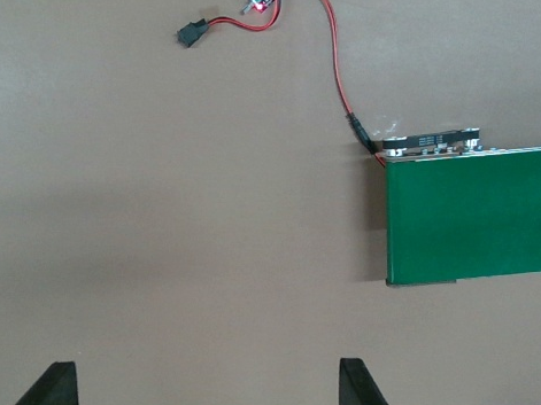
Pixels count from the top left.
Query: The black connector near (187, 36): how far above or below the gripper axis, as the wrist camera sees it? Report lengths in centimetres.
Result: up: 22.7
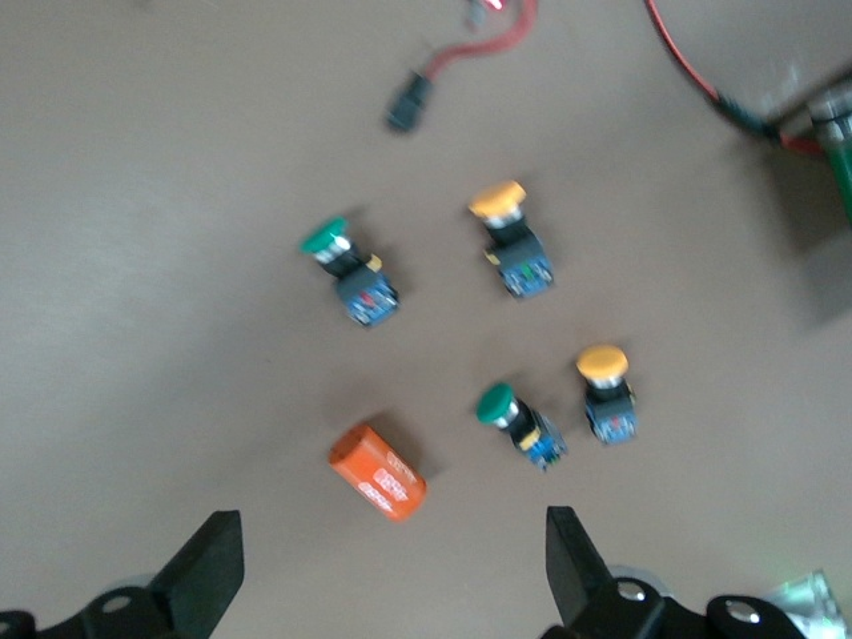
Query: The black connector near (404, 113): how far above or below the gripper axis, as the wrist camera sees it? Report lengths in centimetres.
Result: up: 18.8
